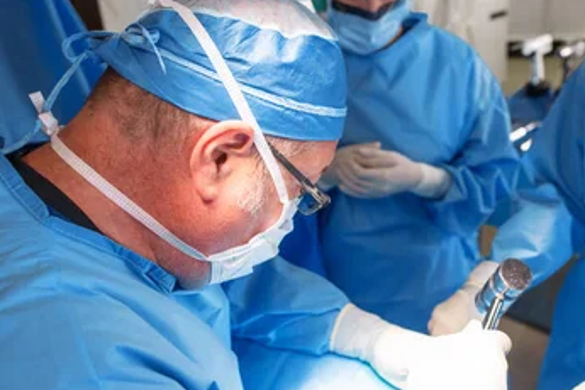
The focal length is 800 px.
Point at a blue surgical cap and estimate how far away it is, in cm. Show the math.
Pixel: (253, 56)
Endpoints: (94, 36), (345, 83)
Size in pixels = √((345 - 94)² + (83 - 36)²) = 255 px
Physical size ≈ 22.7 cm
Depth = focal length × physical size / size in pixels = 800 × 22.7 / 255 = 71.2 cm
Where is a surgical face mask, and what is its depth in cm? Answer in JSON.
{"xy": [222, 258], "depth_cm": 75.6}
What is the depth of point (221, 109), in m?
0.69
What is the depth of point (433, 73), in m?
1.20
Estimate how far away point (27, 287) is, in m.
0.61
